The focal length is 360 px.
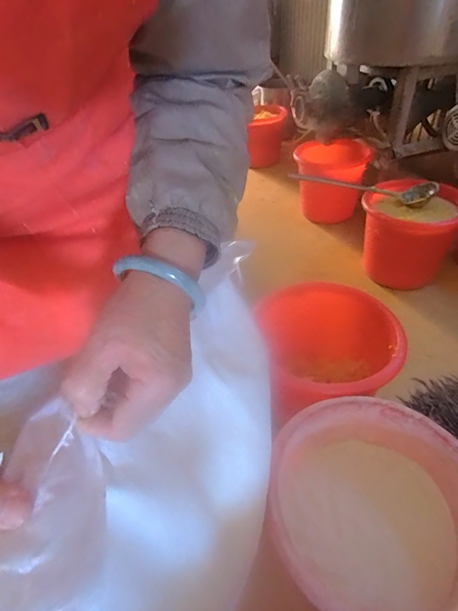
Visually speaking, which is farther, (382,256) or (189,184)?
(382,256)

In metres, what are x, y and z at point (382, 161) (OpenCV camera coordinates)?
(0.581, -0.543, 1.352)

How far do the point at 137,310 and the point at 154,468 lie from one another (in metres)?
0.16

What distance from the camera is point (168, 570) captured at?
0.993 feet

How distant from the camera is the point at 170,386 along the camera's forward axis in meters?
0.22

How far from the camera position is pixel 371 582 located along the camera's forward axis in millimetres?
554

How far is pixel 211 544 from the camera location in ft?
1.14

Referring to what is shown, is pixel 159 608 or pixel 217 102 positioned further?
pixel 159 608

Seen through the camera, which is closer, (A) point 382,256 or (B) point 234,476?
(B) point 234,476

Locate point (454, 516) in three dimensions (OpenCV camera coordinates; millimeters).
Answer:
(368, 344, 589)

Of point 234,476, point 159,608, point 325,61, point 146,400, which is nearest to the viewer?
point 146,400

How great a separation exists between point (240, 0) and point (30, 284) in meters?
0.36

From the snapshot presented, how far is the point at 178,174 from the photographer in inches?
9.53

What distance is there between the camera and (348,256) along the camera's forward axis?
1.45 metres

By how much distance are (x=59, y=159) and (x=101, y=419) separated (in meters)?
0.29

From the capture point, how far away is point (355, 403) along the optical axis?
0.65m

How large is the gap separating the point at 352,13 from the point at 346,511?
1533 mm

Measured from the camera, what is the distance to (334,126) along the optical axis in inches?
51.27

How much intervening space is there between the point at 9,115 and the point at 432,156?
1446 millimetres

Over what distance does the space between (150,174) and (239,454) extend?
293 millimetres

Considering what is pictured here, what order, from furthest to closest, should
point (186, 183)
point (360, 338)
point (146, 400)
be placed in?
point (360, 338)
point (186, 183)
point (146, 400)

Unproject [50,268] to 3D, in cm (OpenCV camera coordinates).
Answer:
(-21.2, -4.4, 42.4)

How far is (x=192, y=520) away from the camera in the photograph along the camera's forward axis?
328 millimetres
